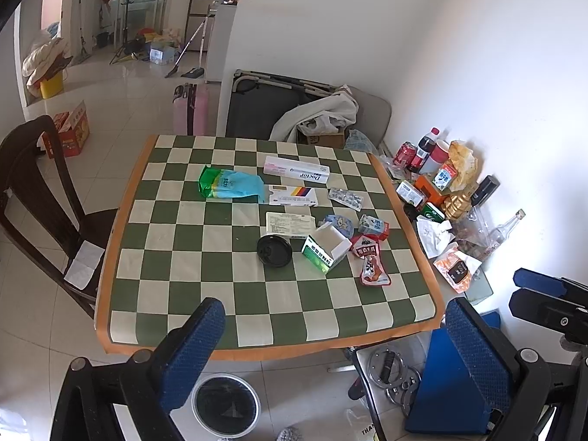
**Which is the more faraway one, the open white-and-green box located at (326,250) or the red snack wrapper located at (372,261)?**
The red snack wrapper.

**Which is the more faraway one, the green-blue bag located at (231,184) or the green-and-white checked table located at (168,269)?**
The green-blue bag.

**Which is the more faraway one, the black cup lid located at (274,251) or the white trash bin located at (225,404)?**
The white trash bin.

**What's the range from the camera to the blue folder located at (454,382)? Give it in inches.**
27.4 in.

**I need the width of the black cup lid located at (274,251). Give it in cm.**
9.0 cm.

